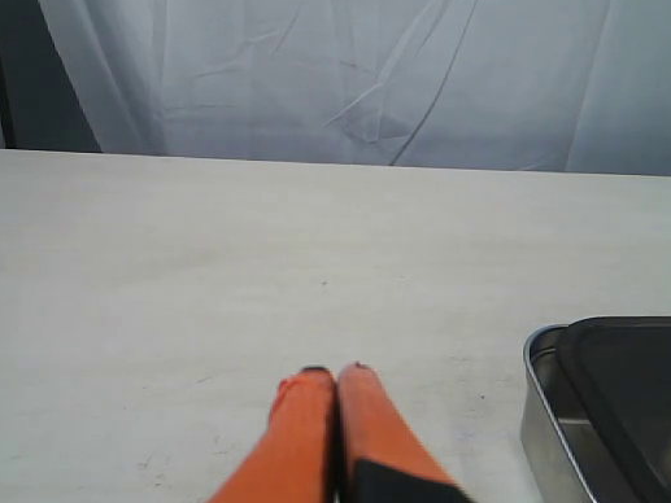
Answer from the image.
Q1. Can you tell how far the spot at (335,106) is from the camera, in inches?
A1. 29.9 inches

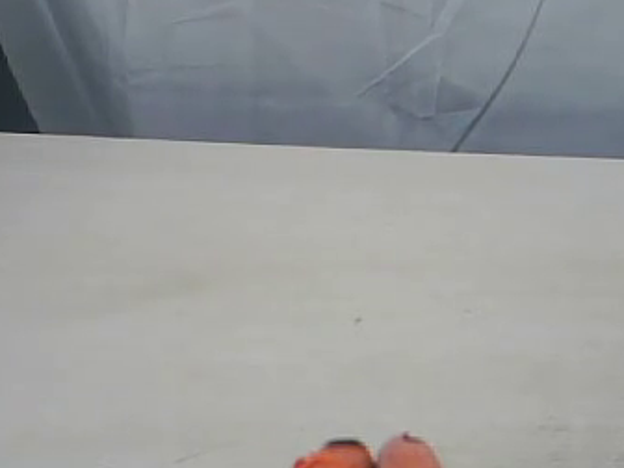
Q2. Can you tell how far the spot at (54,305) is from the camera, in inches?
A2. 19.4 inches

